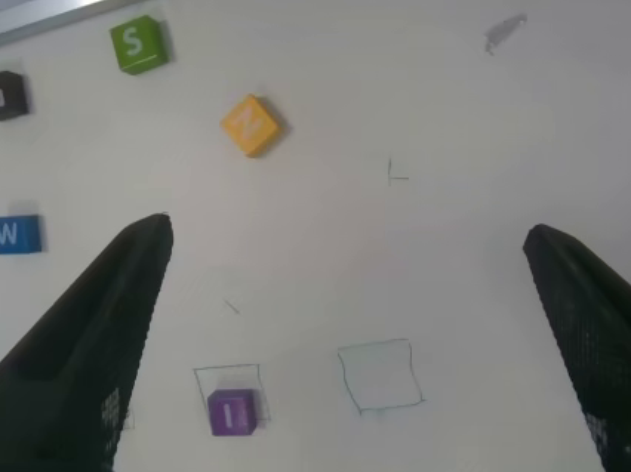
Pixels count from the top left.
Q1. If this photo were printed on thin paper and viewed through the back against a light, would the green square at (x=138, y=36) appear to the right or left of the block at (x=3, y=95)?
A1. left

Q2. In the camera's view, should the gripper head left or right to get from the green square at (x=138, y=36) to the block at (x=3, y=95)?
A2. left

